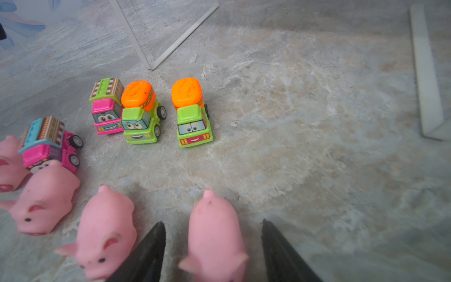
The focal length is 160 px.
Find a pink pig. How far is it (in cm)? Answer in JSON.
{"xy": [216, 259], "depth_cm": 7.5}
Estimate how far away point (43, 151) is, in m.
0.132
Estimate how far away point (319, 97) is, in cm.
14.9
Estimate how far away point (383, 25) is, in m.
0.190
